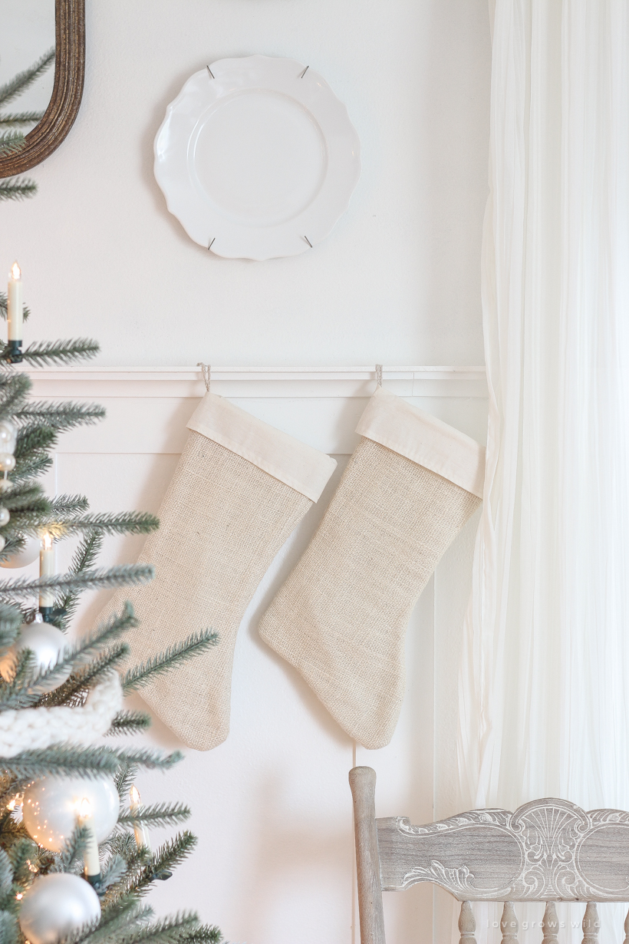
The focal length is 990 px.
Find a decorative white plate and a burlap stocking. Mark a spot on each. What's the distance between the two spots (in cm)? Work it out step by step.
Decorative white plate: at (257, 158), depth ≈ 157.0 cm
Burlap stocking: at (375, 562), depth ≈ 153.2 cm
Gap across the image ≈ 66.3 cm
Depth gap = 157.0 - 153.2 = 3.8 cm
Straight-line distance = √(gap across the image² + depth gap²) = √(66.3² + 3.8²) = 66.4 cm
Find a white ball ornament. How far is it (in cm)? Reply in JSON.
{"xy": [66, 807], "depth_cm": 89.2}
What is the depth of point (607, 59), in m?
1.447
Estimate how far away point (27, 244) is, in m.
1.630
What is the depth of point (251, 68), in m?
1.552
